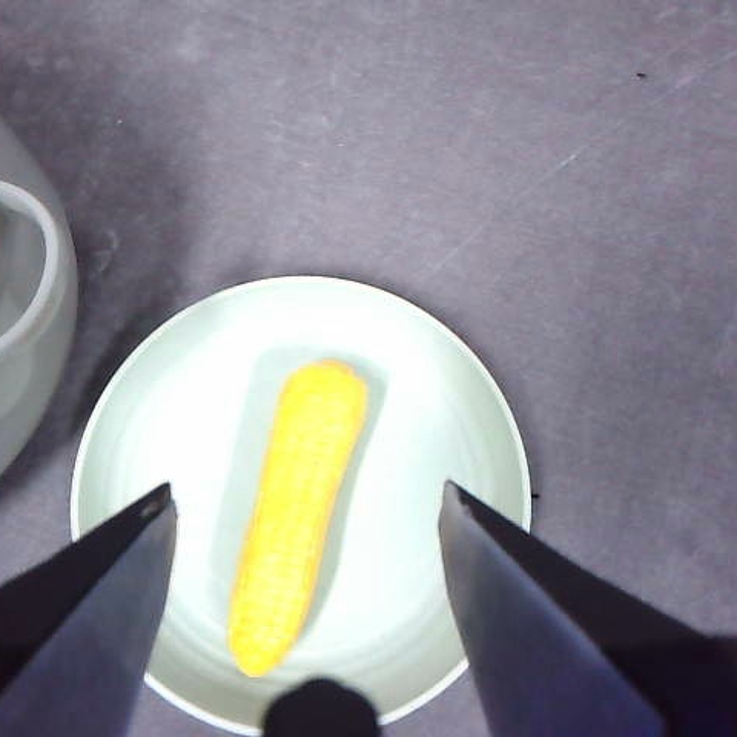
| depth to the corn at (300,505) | 29 cm |
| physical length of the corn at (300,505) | 14 cm |
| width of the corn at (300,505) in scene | 3 cm |
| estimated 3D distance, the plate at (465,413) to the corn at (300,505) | 9 cm |
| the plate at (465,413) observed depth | 32 cm |
